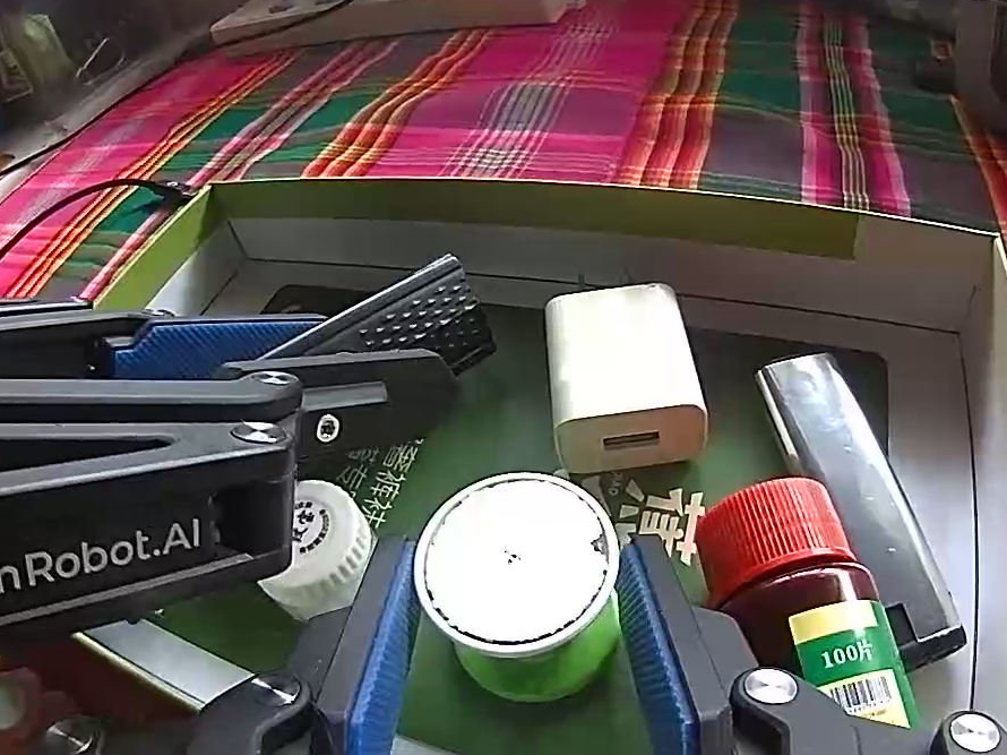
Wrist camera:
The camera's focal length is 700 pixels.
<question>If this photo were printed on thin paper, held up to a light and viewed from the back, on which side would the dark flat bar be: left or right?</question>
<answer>Left.</answer>
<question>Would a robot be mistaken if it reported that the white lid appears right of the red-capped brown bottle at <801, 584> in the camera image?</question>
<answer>Yes.</answer>
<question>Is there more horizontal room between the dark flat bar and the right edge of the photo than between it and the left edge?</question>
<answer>No.</answer>
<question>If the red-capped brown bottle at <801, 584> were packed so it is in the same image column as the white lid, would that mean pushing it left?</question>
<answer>Yes.</answer>
